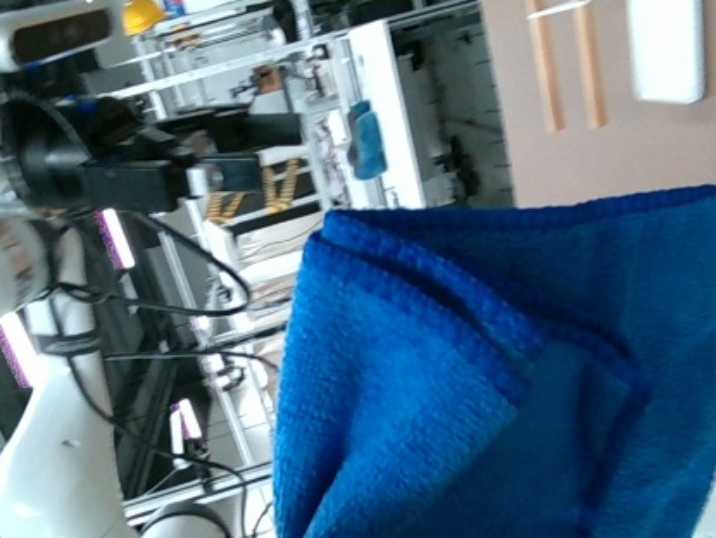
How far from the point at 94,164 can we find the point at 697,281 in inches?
12.56

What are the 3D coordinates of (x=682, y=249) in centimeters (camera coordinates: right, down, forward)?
(7.7, -0.5, 15.9)

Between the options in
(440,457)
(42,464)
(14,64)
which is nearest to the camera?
(440,457)

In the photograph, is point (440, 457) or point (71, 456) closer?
point (440, 457)

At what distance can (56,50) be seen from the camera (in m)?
0.369

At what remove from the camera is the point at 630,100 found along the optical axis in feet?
2.456

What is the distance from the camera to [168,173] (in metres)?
0.368

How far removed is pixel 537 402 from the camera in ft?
0.483

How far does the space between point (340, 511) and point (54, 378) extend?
1.566ft

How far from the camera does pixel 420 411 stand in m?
0.121

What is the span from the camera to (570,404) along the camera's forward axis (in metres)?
0.151

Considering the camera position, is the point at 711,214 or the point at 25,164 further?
the point at 25,164

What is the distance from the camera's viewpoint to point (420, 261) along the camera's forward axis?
129mm

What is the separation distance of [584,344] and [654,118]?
2.112 feet

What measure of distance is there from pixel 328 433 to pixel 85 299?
17.01 inches

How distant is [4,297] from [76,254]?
70mm

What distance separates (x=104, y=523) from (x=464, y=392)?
20.62 inches

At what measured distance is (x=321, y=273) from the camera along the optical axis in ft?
0.424

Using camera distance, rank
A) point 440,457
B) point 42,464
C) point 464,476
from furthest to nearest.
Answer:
point 42,464 → point 464,476 → point 440,457

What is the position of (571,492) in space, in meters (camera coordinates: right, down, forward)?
(0.051, 0.053, 0.155)

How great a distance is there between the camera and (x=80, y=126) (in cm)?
38.0

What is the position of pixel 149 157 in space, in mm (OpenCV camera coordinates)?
(-118, -62, 384)
